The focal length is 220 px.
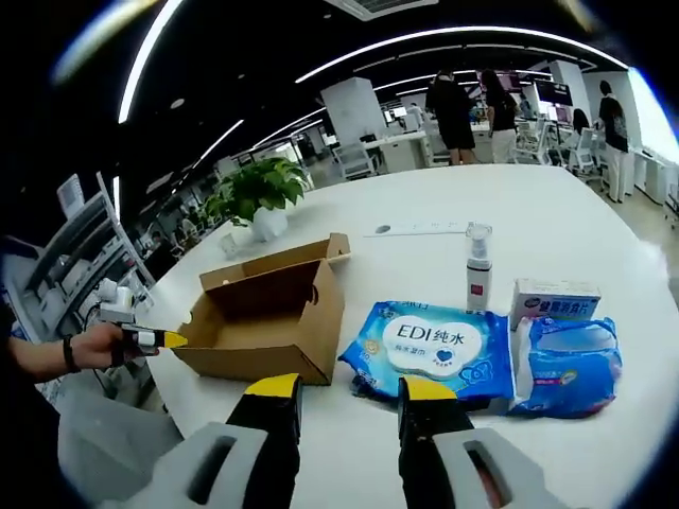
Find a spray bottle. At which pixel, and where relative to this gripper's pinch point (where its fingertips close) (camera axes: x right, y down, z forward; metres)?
(479,278), offset (0.131, -0.048, 0.090)

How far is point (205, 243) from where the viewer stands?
1.369m

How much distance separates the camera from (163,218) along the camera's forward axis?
4.251 m

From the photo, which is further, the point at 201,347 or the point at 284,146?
the point at 284,146

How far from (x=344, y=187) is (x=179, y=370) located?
1.037 metres

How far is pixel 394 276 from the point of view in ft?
1.269

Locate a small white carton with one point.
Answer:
(554, 299)

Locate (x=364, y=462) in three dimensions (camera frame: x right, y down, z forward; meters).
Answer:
(0.015, 0.189, 0.162)

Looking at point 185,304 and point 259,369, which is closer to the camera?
point 259,369

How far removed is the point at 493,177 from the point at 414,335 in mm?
709

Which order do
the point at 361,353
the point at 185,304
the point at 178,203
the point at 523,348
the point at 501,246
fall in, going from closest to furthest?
the point at 523,348, the point at 361,353, the point at 501,246, the point at 185,304, the point at 178,203

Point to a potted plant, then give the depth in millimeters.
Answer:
[257,192], 665 millimeters

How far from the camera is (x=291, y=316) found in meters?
0.386

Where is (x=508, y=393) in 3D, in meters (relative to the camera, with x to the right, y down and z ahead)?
(0.142, 0.109, 0.141)

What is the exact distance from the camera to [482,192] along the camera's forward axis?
21.69 inches

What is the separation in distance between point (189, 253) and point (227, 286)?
4.483 feet

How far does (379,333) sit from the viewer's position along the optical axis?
0.254m

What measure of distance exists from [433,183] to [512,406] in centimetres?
74.2

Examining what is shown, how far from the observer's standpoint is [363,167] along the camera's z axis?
10.159 feet

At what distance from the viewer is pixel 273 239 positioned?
0.790 metres
